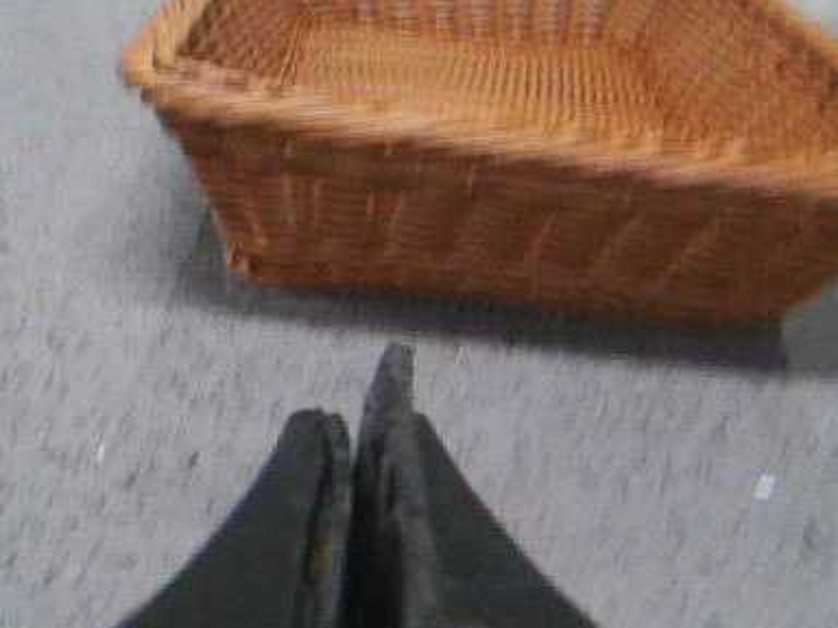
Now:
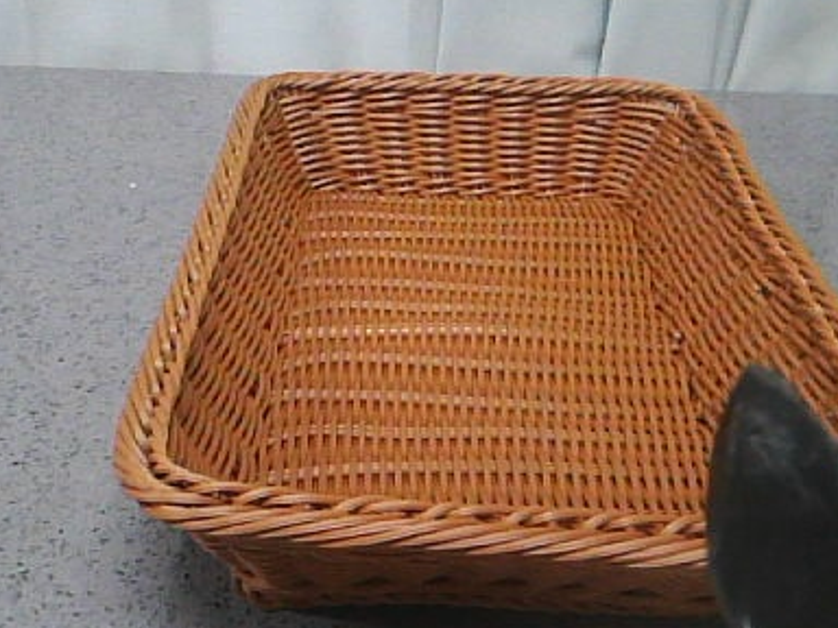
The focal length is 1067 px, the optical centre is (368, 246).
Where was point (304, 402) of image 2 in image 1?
hidden
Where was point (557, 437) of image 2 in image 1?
hidden
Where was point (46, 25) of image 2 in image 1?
out of view
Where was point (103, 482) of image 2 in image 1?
[90, 194]
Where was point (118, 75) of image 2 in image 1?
out of view
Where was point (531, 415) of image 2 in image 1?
hidden
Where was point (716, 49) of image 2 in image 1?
out of view
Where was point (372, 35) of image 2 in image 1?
out of view
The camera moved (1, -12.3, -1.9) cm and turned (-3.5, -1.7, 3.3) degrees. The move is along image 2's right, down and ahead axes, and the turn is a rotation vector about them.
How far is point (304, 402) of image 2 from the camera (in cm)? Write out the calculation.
Match in image 1: hidden, so can't triangulate
Depth ~ 42.0 cm
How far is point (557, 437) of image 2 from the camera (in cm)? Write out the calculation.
Match in image 1: hidden, so can't triangulate
Depth ~ 40.4 cm
